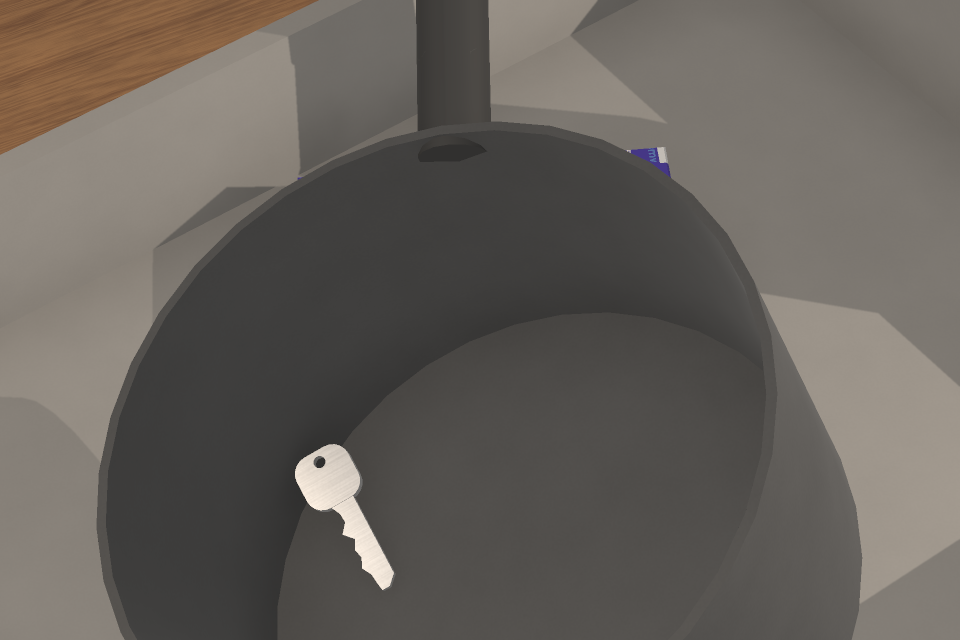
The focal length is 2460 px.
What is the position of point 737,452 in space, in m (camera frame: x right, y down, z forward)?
(0.080, 0.041, 0.765)

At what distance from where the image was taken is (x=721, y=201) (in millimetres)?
956

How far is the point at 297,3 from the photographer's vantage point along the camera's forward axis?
6.723 feet

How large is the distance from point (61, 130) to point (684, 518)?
0.283 metres

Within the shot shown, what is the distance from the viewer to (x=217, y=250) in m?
0.730

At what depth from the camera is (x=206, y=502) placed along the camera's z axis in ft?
2.489

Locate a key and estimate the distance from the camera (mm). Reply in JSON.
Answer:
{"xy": [340, 497], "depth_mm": 792}

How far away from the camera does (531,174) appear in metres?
0.732

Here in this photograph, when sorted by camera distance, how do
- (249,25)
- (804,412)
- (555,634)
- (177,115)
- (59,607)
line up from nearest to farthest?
(804,412)
(555,634)
(59,607)
(177,115)
(249,25)

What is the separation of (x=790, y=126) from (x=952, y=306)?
0.110 m

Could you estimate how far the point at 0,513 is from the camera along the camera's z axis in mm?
869

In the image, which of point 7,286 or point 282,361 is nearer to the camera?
point 282,361

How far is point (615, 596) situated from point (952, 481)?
0.166m

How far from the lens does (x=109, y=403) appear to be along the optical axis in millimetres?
900

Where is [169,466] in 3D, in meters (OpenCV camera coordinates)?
(-0.093, 0.044, 0.739)

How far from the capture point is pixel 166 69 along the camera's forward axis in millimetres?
2002

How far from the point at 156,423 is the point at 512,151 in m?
0.133

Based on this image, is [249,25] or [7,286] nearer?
[7,286]
